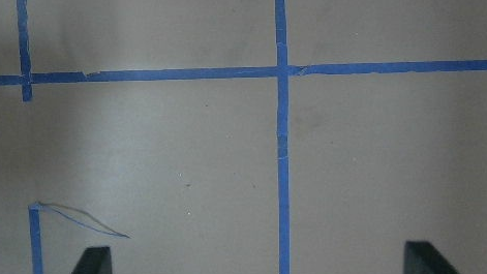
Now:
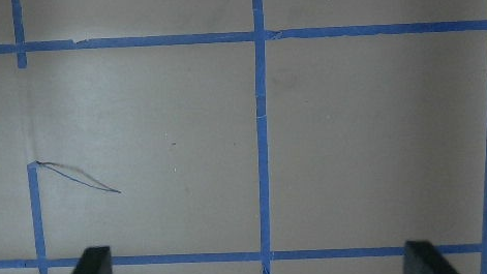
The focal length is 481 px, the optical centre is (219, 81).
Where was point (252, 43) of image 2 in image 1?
[275, 79]
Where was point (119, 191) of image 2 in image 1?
[127, 236]
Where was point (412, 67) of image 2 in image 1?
[444, 108]
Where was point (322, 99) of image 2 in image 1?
[348, 140]
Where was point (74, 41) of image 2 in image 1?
[85, 74]
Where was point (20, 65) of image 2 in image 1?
[24, 98]
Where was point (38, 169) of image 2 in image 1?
[41, 210]
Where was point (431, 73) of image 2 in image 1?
[464, 114]
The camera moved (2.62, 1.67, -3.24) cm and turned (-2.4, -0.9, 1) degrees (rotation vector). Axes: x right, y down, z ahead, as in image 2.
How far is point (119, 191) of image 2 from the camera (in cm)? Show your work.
In image 1: (127, 236)
Lens distortion: small
Without the rotation = (127, 236) rotated by (2.4, 0.9, -1) degrees = (138, 215)
Parallax in y = 215 - 191 = 24 px
Pixels from centre = 215 - 81 = 134 px
Depth = (focal length * move down - pixels from centre * move ahead) / parallax = (481 * 1.67 - 134 * (-3.24)) / 24 = (803.27 - (-434.16)) / 24 = 1237.43 / 24 = 51.6 cm
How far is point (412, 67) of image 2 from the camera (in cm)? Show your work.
In image 1: (444, 108)
Lens distortion: small
Without the rotation = (444, 108) rotated by (2.4, 0.9, -1) degrees = (453, 84)
Parallax in x = 453 - 412 = 41 px
Pixels from centre = 453 - 219 = 234 px
Depth = (focal length * move right - pixels from centre * move ahead) / parallax = (481 * 2.62 - 234 * (-3.24)) / 41 = (1260.22 - (-758.16)) / 41 = 2018.38 / 41 = 49.2 cm
